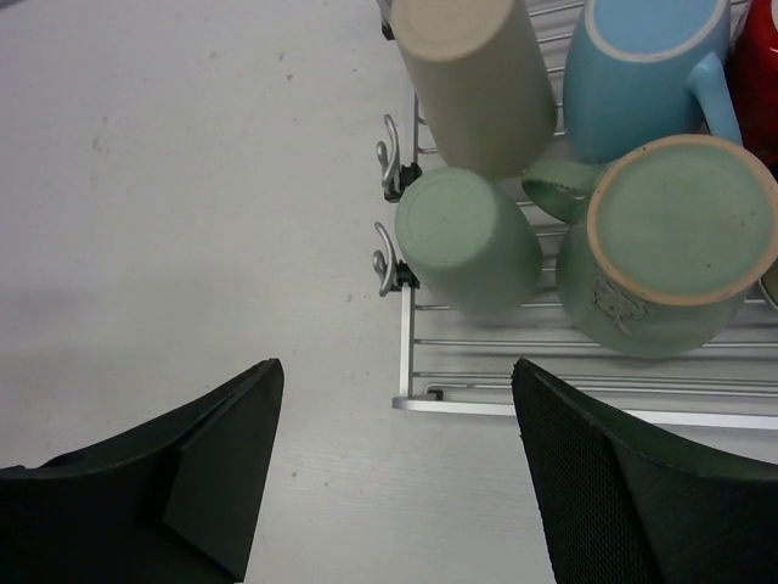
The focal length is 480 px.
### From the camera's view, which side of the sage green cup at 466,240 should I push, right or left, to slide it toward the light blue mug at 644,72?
left

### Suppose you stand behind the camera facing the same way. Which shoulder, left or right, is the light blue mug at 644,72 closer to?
right

